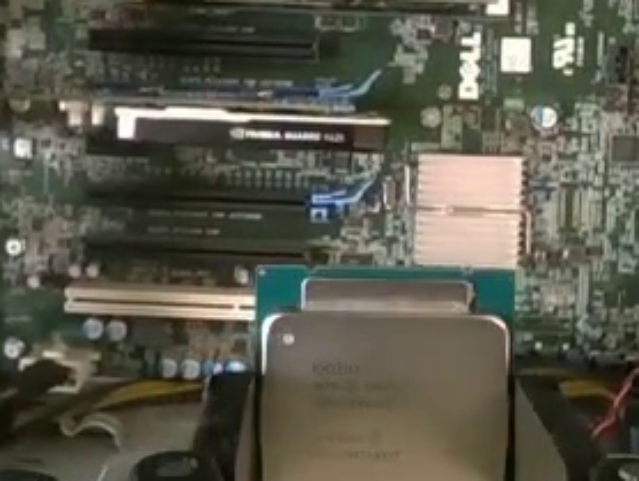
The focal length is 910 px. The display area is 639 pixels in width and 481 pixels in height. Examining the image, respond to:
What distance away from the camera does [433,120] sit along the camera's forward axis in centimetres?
36.2

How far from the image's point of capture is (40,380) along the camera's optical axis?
13.50 inches

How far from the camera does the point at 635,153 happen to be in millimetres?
365

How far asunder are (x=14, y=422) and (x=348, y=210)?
146 mm

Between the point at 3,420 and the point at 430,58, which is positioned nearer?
the point at 3,420

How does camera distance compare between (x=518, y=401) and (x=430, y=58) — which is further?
(x=430, y=58)

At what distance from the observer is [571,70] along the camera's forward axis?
0.36 metres

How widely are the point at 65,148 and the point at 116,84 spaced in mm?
33

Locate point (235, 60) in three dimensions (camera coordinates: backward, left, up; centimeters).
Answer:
(-35.9, 3.4, 7.2)

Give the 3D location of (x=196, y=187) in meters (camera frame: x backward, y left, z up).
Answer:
(-0.365, 0.049, 0.022)

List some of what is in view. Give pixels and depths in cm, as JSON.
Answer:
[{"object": "green motherboard", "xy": [589, 74], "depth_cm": 36.1}]

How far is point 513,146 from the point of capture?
0.36 m

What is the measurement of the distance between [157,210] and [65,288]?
46 mm

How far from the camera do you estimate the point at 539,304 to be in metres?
0.38

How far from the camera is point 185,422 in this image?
1.187 ft

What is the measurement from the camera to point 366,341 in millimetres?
160

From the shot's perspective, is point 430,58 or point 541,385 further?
point 430,58

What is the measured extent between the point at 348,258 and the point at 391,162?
0.140ft
